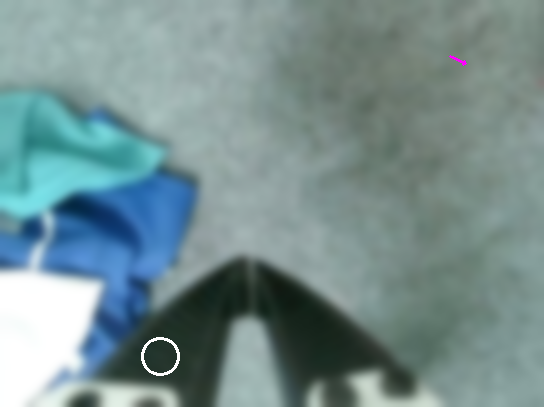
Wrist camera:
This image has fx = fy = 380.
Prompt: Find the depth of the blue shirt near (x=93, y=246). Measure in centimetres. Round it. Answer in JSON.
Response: {"value_cm": 23}

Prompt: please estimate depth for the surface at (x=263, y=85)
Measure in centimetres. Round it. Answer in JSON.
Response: {"value_cm": 26}

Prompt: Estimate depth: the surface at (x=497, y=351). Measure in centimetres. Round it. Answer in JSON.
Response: {"value_cm": 25}

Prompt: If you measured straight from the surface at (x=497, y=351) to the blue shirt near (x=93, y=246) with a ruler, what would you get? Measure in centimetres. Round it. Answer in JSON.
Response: {"value_cm": 26}

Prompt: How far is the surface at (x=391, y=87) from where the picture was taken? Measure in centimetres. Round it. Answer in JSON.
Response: {"value_cm": 24}

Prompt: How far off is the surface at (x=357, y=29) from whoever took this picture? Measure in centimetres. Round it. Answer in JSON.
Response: {"value_cm": 25}

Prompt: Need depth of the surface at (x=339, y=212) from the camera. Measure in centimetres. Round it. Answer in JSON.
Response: {"value_cm": 26}

